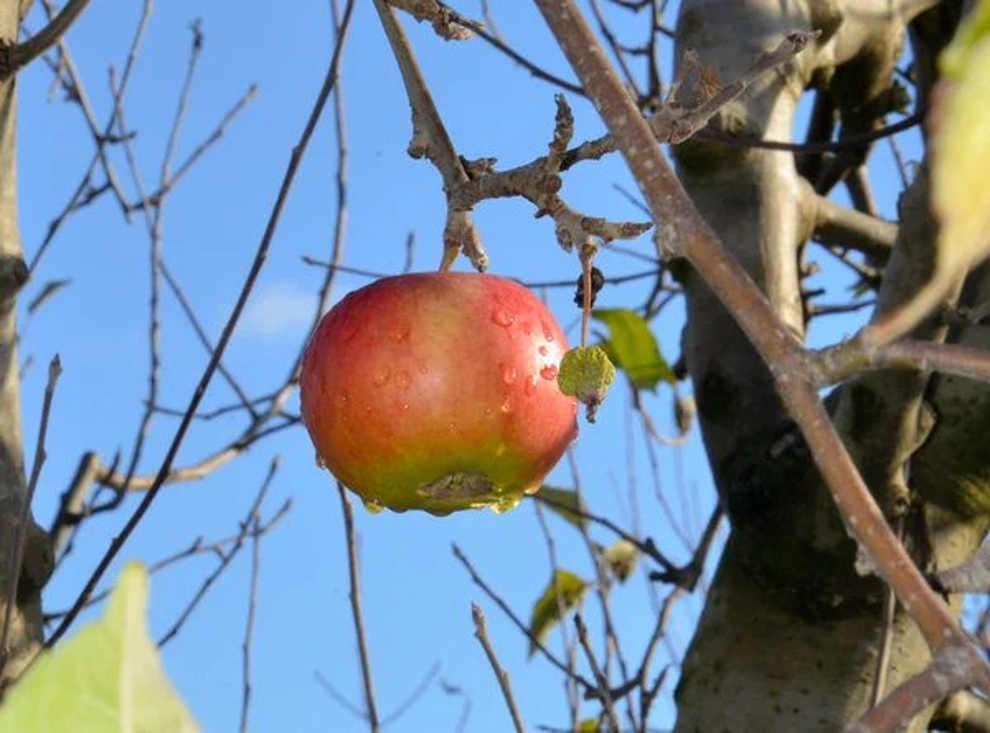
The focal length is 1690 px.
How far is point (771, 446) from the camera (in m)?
0.644
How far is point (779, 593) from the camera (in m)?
0.632
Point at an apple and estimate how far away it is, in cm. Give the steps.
Location: (438, 392)
Edges: (299, 385), (576, 401)
Apparent size = √((576 − 299)² + (401 − 385)²) = 277 px
Real size ≈ 7.9 cm
Distance = focal length × real size ÷ apparent size = 1690 × 7.9 ÷ 277 = 48.2 cm
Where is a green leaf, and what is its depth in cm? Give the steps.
Location: (550, 605)
Edges: (530, 656), (575, 575)
Apparent size = √((575 − 530)² + (656 − 575)²) = 93 px
Real size ≈ 4.5 cm
Distance = focal length × real size ÷ apparent size = 1690 × 4.5 ÷ 93 = 81.8 cm
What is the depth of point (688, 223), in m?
0.368
